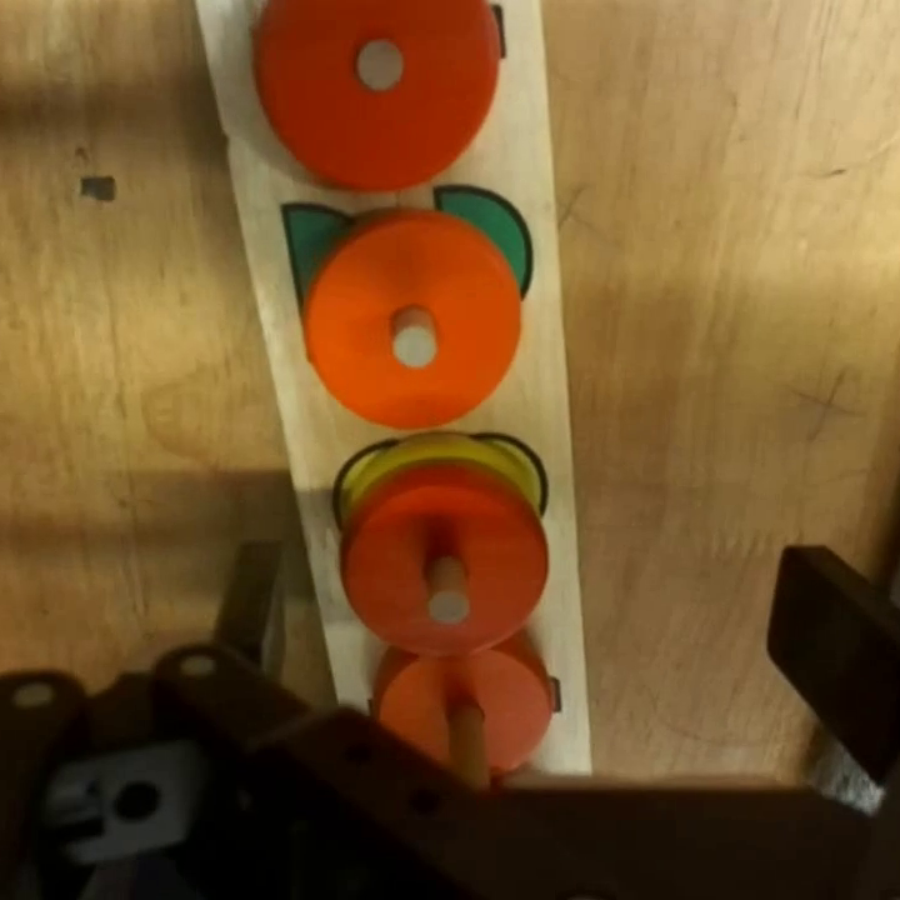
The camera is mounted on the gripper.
Depth reading at the red-orange circle near (448,510)? 153mm
How wide does the hand have to open to take the red-orange circle near (448,510)? 35mm
What depth does the camera see the orange circle near (414,260) at? 145mm
Teleop here, how wide is the orange circle near (414,260) so I can set the jaws? 35mm
